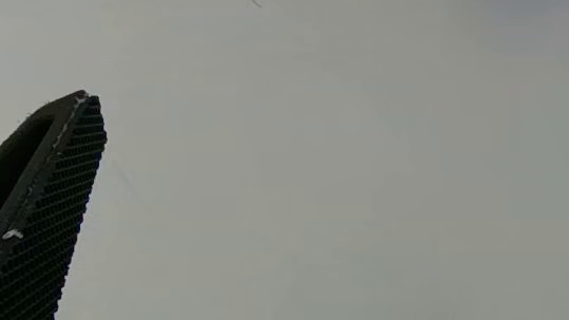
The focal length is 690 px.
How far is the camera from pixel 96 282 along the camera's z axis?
257mm

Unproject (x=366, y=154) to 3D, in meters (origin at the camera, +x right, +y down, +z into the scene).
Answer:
(0.039, -0.003, 0.324)

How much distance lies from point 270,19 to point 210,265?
18.8 cm

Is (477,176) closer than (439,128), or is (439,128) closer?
(477,176)

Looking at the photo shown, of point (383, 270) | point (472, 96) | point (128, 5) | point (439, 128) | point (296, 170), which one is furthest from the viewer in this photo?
point (128, 5)

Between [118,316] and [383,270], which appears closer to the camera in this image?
[118,316]

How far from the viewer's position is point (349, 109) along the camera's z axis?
0.35 m

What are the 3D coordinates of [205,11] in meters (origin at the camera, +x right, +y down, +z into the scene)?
(-0.047, -0.088, 0.407)

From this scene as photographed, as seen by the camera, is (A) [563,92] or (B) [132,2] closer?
(A) [563,92]

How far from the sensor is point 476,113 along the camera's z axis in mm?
354

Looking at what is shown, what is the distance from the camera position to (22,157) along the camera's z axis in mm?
110

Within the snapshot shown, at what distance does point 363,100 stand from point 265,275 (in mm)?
126

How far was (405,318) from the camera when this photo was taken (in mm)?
256

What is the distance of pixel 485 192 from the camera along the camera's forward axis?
0.31 meters

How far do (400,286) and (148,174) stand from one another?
0.386 ft

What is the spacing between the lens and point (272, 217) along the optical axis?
289 mm

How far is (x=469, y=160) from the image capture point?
0.33 m

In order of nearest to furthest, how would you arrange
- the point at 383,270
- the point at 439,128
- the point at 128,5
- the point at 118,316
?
the point at 118,316 < the point at 383,270 < the point at 439,128 < the point at 128,5

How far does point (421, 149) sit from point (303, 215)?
0.07 meters

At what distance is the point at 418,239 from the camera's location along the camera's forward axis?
0.939ft

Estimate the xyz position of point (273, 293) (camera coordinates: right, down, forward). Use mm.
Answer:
(-4, 50, 260)

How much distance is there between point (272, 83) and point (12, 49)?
0.14 metres

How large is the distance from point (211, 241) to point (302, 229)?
38 millimetres
